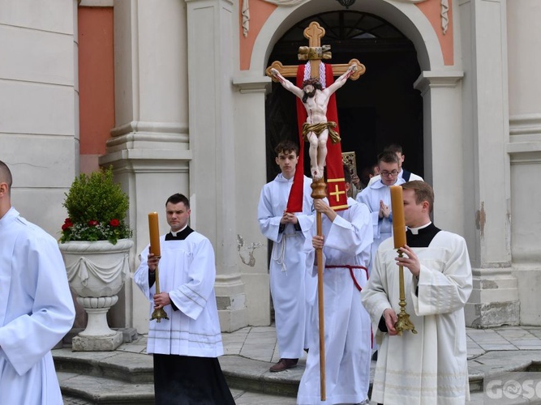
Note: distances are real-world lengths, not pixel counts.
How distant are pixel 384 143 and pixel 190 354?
9.81 meters

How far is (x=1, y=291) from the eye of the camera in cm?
356

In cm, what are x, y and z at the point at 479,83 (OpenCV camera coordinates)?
(236, -134, 880)

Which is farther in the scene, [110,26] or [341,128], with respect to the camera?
[341,128]

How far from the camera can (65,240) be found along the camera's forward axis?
772 cm

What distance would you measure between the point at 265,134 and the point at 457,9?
2706 mm

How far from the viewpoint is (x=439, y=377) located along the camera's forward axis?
427 cm

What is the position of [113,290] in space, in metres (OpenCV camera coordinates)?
(-1.55, 0.87, 7.73)

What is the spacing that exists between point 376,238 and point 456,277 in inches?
124

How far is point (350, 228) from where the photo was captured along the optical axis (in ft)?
18.5

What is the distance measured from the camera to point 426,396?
165 inches

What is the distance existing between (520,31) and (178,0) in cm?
396

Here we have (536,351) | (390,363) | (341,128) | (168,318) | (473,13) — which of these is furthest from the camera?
(341,128)

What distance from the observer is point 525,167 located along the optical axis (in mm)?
8905

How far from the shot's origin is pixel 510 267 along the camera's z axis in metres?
8.80

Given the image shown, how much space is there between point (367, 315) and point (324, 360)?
0.60 metres

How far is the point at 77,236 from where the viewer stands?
25.2ft

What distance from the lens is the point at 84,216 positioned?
7.71 meters

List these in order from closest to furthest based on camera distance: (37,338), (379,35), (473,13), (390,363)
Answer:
1. (37,338)
2. (390,363)
3. (473,13)
4. (379,35)

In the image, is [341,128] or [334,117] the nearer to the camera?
[334,117]

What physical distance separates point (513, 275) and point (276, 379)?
3687mm

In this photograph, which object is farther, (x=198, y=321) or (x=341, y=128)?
(x=341, y=128)

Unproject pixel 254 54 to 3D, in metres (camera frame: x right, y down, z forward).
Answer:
(-0.19, -1.73, 9.18)
